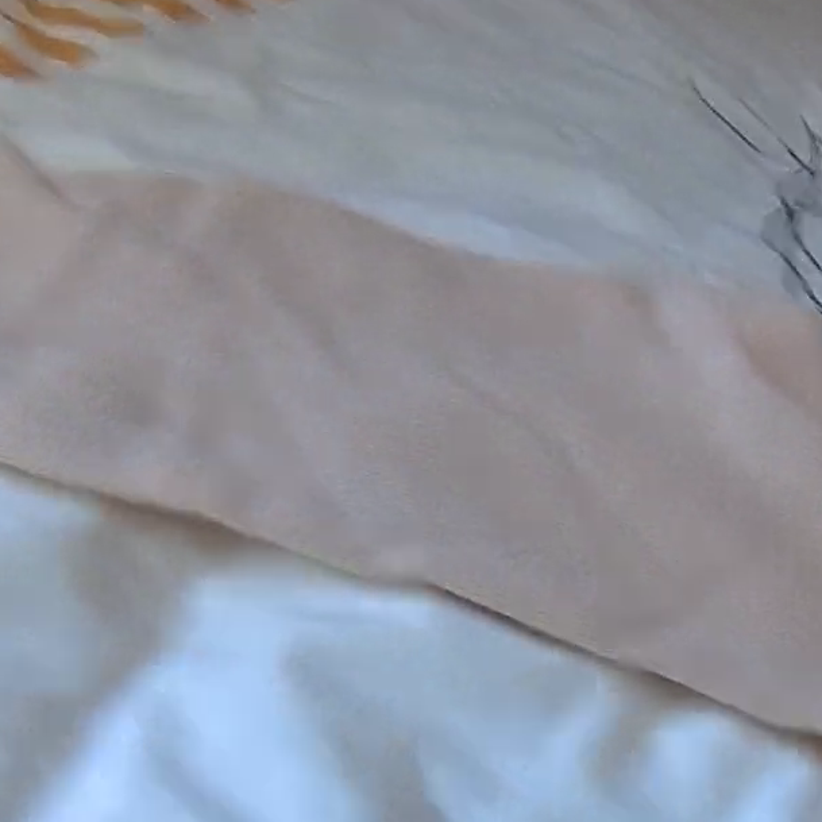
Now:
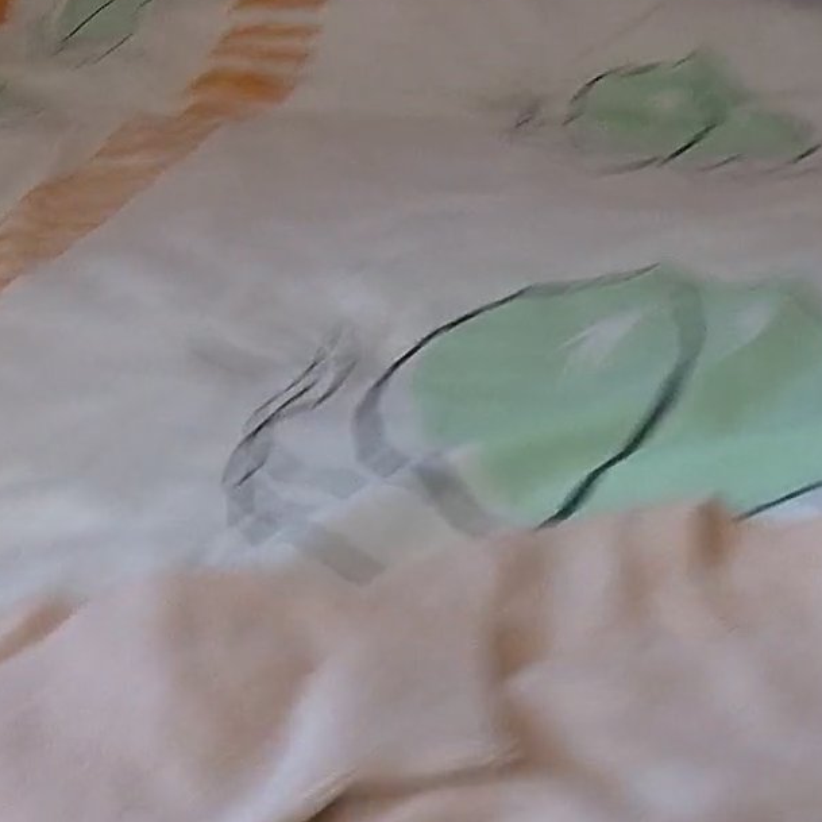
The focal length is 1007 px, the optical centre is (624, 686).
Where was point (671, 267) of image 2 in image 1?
out of view
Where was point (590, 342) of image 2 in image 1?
out of view
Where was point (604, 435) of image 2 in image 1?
out of view
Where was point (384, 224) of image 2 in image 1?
out of view
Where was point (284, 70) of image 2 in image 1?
out of view
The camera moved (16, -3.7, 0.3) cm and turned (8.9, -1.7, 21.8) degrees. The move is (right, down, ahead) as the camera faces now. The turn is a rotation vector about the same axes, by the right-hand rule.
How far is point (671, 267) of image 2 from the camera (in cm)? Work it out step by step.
Same point in image 1: out of view, so can't triangulate
Depth: about 53.8 cm
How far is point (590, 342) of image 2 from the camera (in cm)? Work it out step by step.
Same point in image 1: out of view, so can't triangulate
Depth: about 46.3 cm
